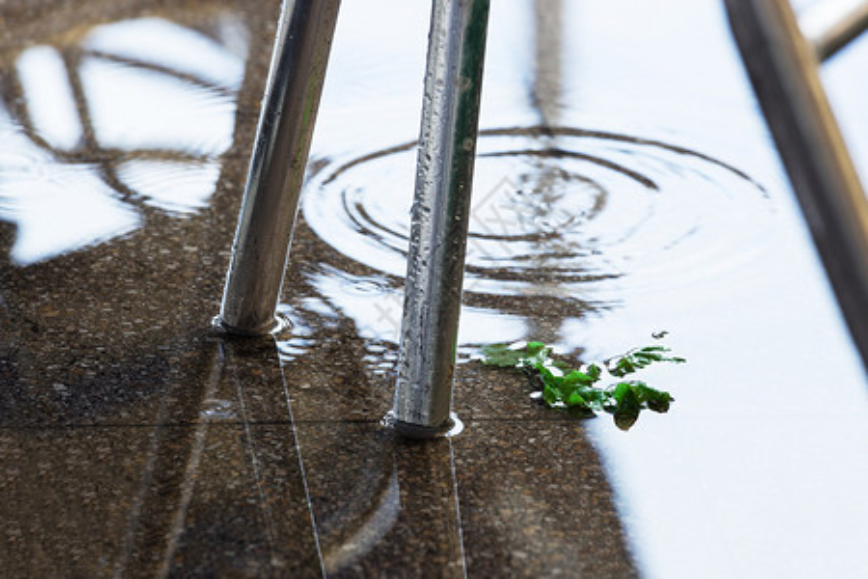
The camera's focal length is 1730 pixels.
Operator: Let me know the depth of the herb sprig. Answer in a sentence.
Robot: The herb sprig has a depth from the camera of 80.4cm.
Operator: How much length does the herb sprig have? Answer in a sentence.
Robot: In real life, the herb sprig is about 9.0cm long.
